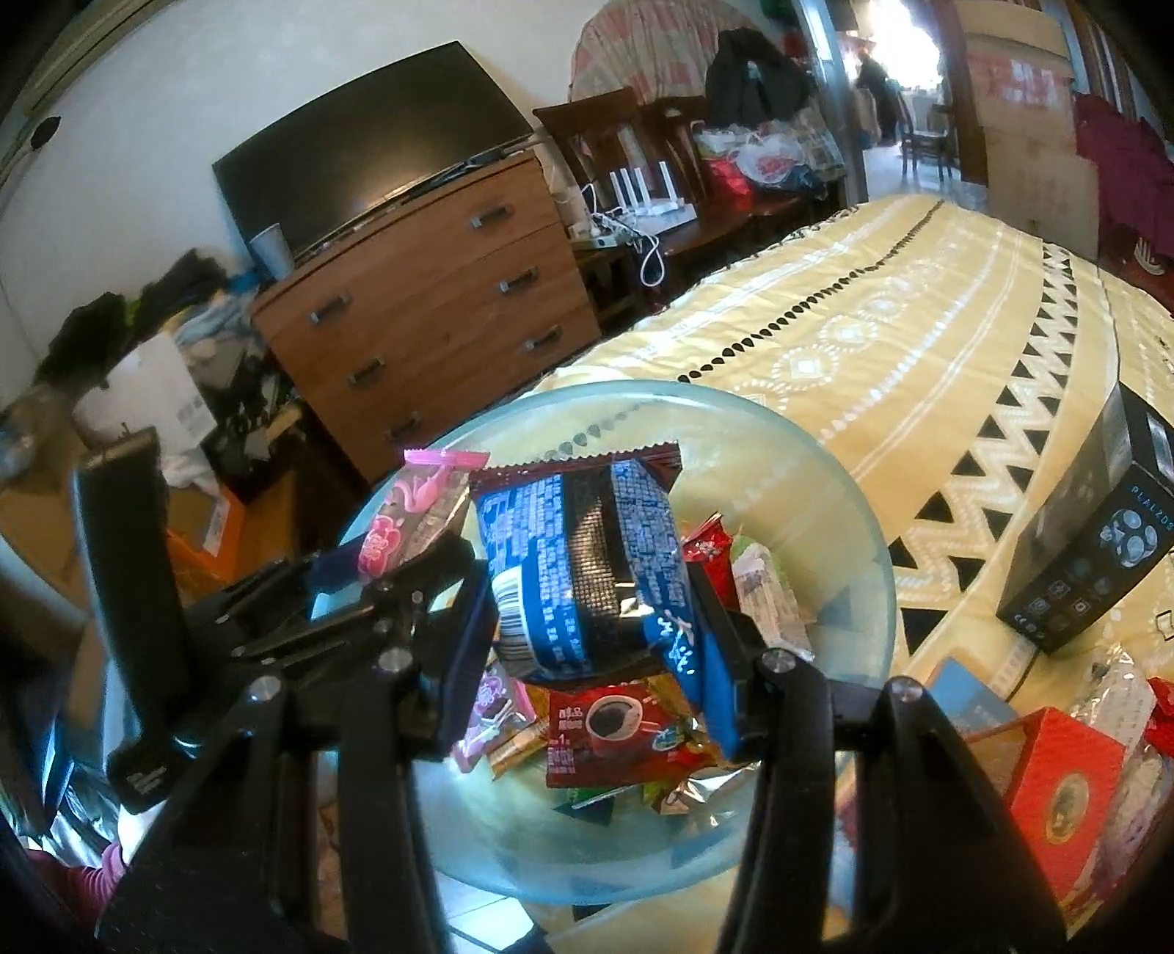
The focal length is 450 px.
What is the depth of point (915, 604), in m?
0.26
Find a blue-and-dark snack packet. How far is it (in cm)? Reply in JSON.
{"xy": [580, 541], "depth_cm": 10.9}
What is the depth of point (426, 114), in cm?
92.5
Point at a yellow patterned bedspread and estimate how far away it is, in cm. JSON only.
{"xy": [943, 349], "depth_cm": 41.4}
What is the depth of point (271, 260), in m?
0.80
